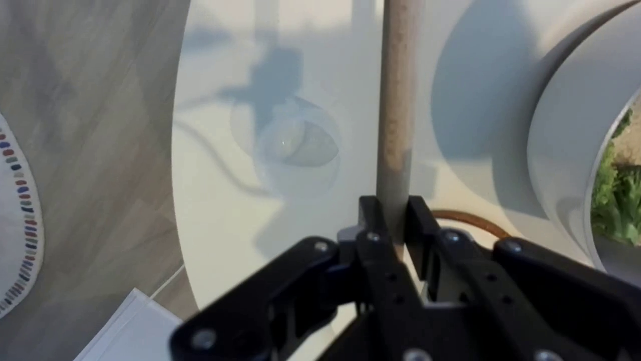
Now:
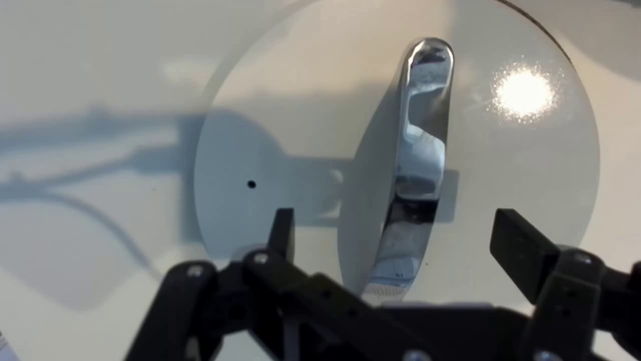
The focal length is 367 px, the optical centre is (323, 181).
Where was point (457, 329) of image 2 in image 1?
on the gripper
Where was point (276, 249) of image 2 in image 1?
on the gripper
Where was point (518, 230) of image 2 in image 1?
on the gripper
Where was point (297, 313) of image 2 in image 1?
on the gripper
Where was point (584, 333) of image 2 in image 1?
on the gripper
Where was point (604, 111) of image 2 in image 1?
hidden
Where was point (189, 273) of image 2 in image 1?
on the gripper
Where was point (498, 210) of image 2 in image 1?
on the gripper
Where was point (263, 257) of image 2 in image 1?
on the gripper
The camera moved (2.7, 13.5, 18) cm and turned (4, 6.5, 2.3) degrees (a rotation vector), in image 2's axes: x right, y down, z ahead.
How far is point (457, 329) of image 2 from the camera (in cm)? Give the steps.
In image 1: it moves with the camera, so can't triangulate
Estimated depth ≈ 8.8 cm
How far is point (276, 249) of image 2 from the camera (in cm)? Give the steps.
In image 1: it moves with the camera, so can't triangulate
Estimated depth ≈ 12.4 cm
